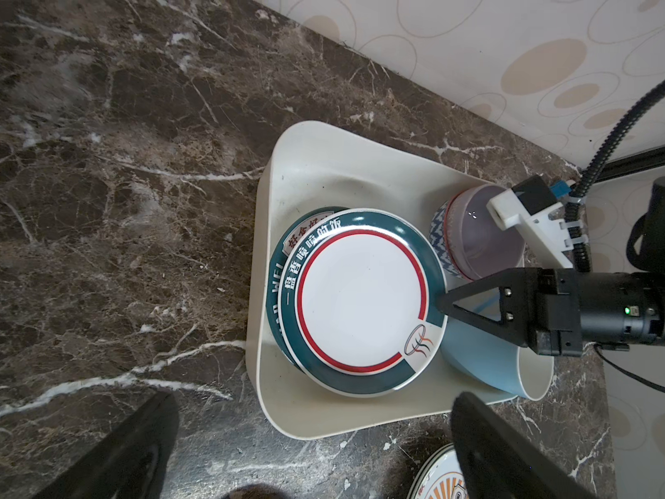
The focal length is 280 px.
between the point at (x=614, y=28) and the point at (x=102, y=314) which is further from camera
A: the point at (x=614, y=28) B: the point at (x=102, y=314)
A
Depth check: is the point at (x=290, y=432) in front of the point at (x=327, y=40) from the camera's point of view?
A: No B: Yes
B
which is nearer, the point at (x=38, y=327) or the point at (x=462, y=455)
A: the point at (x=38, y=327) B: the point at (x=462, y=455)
B
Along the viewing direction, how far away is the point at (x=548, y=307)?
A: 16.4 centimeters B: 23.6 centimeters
B
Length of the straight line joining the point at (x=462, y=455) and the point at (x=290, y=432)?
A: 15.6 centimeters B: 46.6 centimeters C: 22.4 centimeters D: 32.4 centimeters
A
